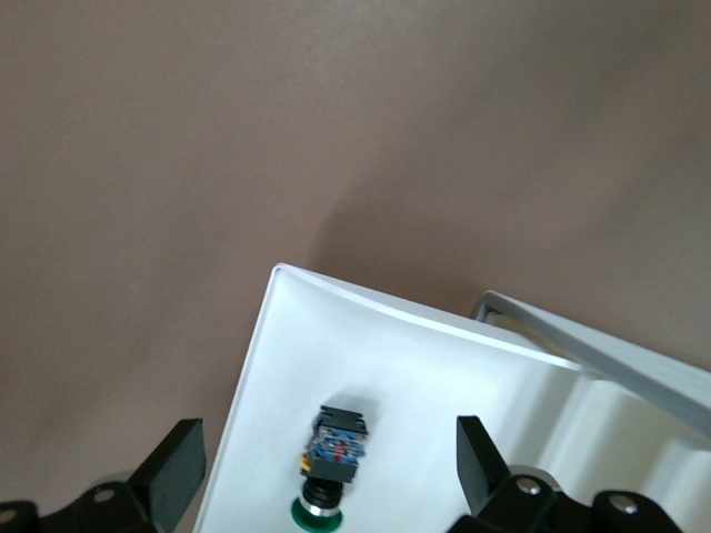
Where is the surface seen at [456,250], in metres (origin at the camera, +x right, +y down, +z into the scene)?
(0.088, -0.016, 0.386)

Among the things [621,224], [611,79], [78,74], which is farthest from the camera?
[621,224]

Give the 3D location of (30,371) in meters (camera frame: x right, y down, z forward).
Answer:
(-0.278, 0.088, 0.361)

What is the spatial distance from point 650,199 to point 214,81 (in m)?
0.400

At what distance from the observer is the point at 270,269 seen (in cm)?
36.7

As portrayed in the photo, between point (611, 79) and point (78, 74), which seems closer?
point (78, 74)

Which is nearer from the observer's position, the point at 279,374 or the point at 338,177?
the point at 279,374

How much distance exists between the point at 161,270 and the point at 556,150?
1.166 ft

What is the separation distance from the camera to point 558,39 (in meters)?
0.358

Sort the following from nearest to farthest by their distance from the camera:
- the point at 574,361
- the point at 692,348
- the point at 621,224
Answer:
the point at 574,361, the point at 621,224, the point at 692,348

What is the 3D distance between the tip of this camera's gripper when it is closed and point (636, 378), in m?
0.158

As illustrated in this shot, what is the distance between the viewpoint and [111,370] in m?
0.368

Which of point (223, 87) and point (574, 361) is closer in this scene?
point (574, 361)

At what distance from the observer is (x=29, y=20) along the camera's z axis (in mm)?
308

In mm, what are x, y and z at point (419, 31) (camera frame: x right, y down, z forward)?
(49, -191, 344)

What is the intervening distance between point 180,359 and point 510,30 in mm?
394

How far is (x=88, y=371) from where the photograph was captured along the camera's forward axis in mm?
366

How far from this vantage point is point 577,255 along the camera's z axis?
0.402 metres

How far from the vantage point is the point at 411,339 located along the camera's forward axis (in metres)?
0.332

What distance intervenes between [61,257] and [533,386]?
0.398 metres

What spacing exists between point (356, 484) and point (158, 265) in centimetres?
24.6

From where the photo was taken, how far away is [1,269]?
342 millimetres

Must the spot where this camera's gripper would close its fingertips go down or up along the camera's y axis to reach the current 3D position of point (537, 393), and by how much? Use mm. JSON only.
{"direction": "down", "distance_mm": 43}

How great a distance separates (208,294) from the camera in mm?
365

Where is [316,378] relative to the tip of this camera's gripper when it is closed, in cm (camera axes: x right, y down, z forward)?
(-2.1, 2.4, 16.5)

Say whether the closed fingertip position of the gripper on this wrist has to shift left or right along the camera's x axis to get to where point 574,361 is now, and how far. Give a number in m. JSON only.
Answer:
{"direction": "right", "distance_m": 0.143}

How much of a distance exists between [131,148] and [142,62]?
64mm
